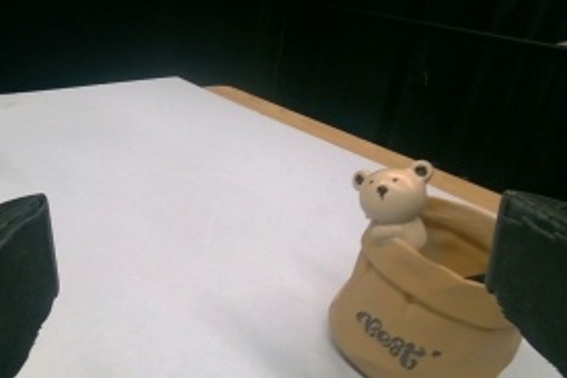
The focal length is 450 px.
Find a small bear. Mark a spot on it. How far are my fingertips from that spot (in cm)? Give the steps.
Where the fingertips would meet: at (266, 204), depth ≈ 11.2 cm
Small bear: at (391, 187), depth ≈ 18.8 cm
Ahead = object depth − fingertip depth = 18.8 − 11.2 = 7.6 cm
Right of the fingertips ≈ 5.8 cm
Down from the fingertips ≈ -0.2 cm
Straight-line distance = √(ahead² + right² + down²) = √(7.6² + 5.8² + (-0.2)²) = 9.6 cm
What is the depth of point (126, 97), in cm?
58.4
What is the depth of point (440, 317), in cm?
17.9
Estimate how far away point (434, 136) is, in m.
1.82
